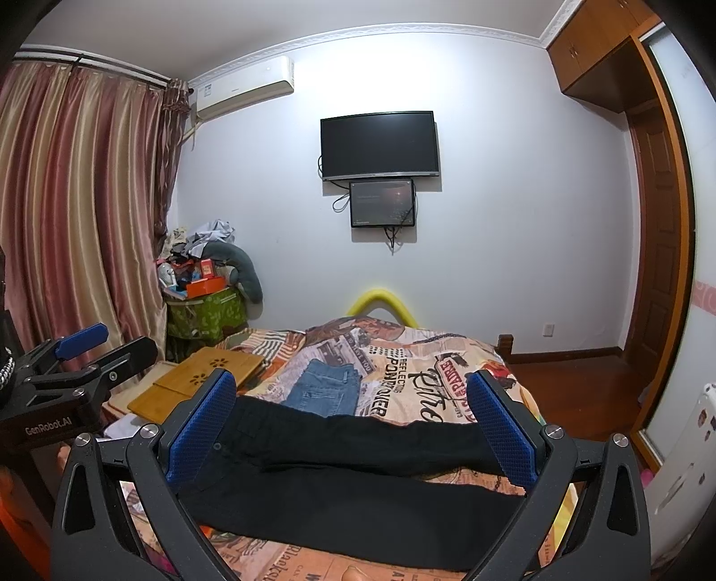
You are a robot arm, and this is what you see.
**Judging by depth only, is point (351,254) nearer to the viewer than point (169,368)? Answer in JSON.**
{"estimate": false}

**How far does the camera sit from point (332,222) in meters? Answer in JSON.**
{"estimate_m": 1.76}

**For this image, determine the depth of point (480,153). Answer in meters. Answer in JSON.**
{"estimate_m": 1.44}

